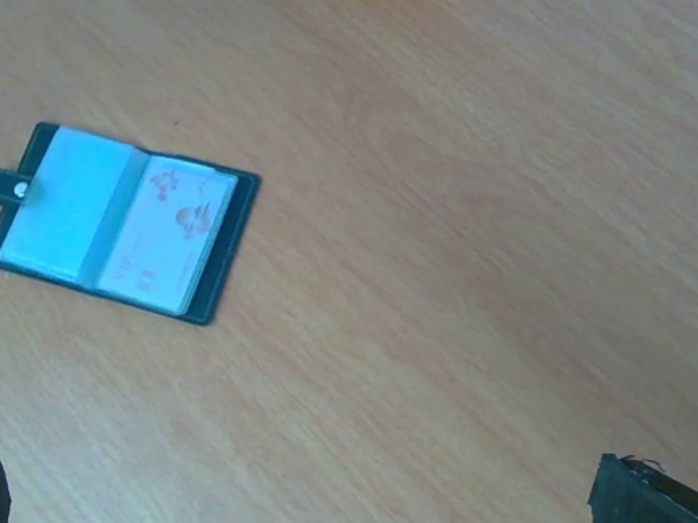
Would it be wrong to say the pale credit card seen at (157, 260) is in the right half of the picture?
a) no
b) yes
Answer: b
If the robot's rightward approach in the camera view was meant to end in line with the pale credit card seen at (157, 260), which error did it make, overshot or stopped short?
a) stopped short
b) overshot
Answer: b
